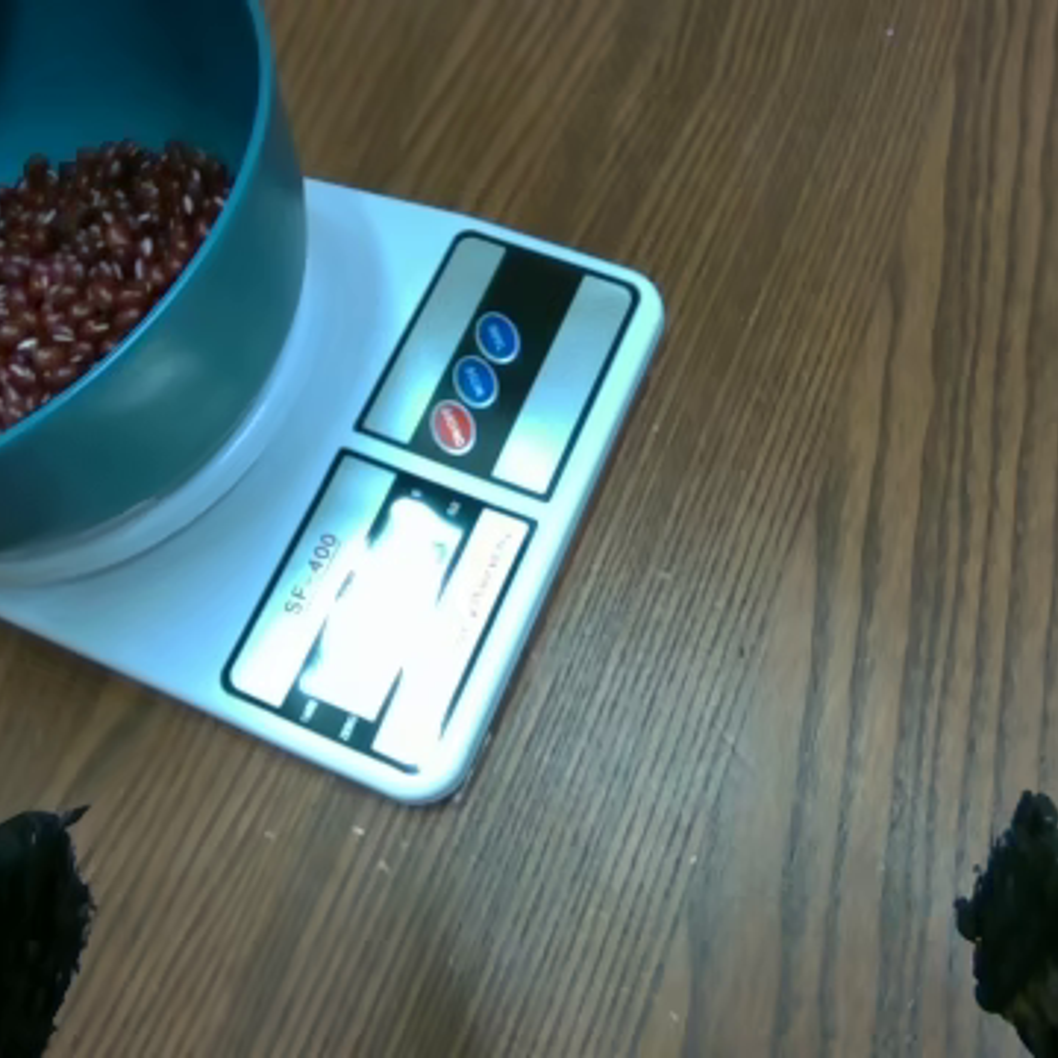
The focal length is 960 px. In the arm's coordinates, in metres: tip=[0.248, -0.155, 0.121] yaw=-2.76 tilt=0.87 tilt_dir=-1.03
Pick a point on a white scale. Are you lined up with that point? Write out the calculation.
White scale: at (315, 592)
Spot straight below the gripper: (650, 908)
Gap right in the picture ≈ -0.079 m
Gap up in the picture ≈ 0.072 m
Picture right, in the arm's axes = (cos(yaw), sin(yaw)) = (cos(-2.76), sin(-2.76)) = (-0.928, -0.372)
Picture up, in the arm's axes = (-sin(yaw), cos(yaw)) = (0.372, -0.928)
Move = gap right × picture right + gap up × picture up = -0.079 × (-0.928, -0.372) + 0.072 × (0.372, -0.928) = (0.100, -0.037) m
New position = tip + move = (0.248, -0.155) + (0.100, -0.037) = (0.348, -0.192) m
Distance to move = √(0.100² + (-0.037)²) = 0.107 m
Lined up (within 0.02 m)? 0.107 ≥ 0.02, so no
